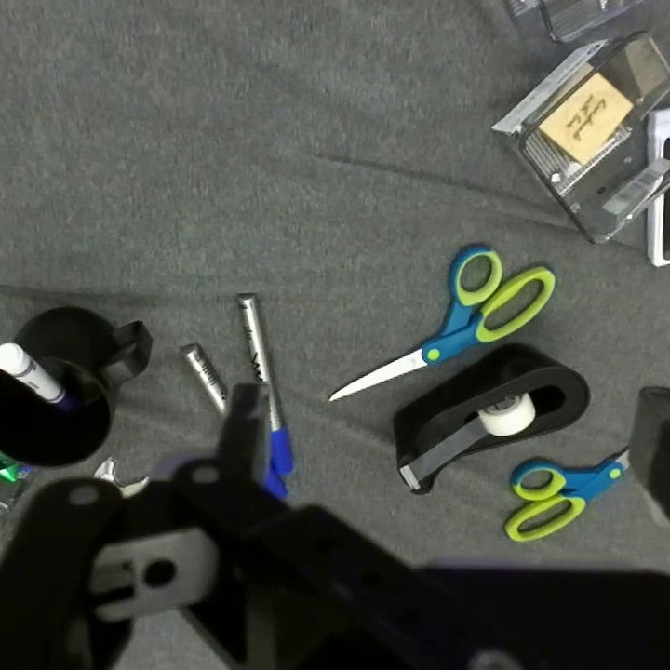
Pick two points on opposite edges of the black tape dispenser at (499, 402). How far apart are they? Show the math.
Actual span ≈ 15.4 cm
Edge pixels: (396, 452), (570, 369)
Apparent span = √((570 − 396)² + (452 − 369)²) = 193 px
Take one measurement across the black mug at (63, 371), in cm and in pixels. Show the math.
Actual span ≈ 11.7 cm
Edge pixels: (15, 460), (96, 312)
Apparent span = √((96 − 15)² + (460 − 312)²) = 169 px
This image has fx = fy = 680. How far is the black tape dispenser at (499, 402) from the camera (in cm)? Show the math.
Depth = focal length × actual span ÷ apparent span = 680 × 15.4 ÷ 193 = 54.3 cm
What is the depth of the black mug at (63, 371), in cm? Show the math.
Depth = focal length × actual span ÷ apparent span = 680 × 11.7 ÷ 169 = 47.1 cm
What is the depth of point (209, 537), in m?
0.10
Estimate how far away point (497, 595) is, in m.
0.09
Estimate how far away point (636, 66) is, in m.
0.48
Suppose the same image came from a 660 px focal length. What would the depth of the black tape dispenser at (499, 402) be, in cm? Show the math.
Depth = focal length × actual span ÷ apparent span = 660 × 15.4 ÷ 193 = 52.7 cm
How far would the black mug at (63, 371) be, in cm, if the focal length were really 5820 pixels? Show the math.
Depth = focal length × actual span ÷ apparent span = 5820 × 11.7 ÷ 169 = 402.9 cm
